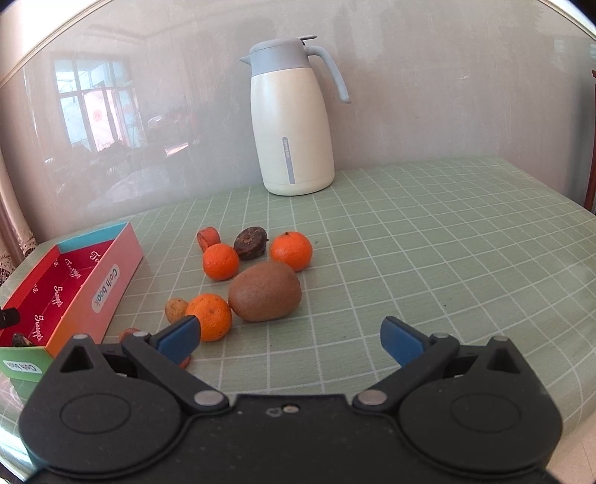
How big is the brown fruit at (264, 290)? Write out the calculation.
True size ≈ 5.8 cm
Opposite edges: (228, 301), (299, 281)
Apparent size = √((299 − 228)² + (301 − 281)²) = 74 px
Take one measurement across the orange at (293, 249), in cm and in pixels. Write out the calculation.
True size ≈ 3.9 cm
Opposite edges: (274, 239), (310, 259)
Apparent size = √((310 − 274)² + (259 − 239)²) = 41 px
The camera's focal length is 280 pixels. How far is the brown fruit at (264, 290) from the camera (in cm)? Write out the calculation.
Depth = focal length × true size ÷ apparent size = 280 × 5.8 ÷ 74 = 21.9 cm
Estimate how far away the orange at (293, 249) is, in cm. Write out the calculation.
Depth = focal length × true size ÷ apparent size = 280 × 3.9 ÷ 41 = 26.6 cm
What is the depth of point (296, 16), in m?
0.378
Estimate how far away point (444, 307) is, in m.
0.203
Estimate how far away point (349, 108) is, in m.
0.477
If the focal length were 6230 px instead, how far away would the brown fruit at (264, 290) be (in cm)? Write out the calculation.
Depth = focal length × true size ÷ apparent size = 6230 × 5.8 ÷ 74 = 488.3 cm
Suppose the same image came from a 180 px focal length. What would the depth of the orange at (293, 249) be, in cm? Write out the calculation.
Depth = focal length × true size ÷ apparent size = 180 × 3.9 ÷ 41 = 17.1 cm
